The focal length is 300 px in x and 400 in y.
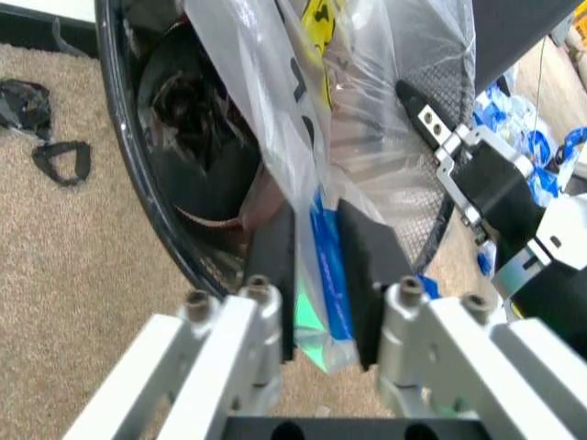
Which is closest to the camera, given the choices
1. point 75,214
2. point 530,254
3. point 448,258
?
point 530,254

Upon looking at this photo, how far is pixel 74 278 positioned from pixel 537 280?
18.74 inches

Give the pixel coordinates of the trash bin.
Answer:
(138, 182)

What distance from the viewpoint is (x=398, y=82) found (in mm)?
249

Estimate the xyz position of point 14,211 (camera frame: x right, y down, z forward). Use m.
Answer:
(-0.353, -0.009, 0.369)

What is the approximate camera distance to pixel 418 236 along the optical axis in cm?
22.0

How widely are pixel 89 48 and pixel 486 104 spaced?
1.099 m

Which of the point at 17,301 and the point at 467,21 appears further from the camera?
the point at 17,301

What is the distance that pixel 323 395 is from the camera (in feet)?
1.669

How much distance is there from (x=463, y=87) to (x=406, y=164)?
0.057 m

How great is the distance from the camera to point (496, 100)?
1025 mm

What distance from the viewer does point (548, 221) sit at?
16.7cm

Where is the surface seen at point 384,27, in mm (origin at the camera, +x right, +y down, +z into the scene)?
(72, -116, 237)

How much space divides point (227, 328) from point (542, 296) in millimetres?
185

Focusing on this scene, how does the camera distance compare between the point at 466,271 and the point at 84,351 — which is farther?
the point at 466,271

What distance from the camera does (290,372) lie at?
1.607ft

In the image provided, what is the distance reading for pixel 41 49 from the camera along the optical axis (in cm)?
44.0

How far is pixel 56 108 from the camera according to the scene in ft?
1.411
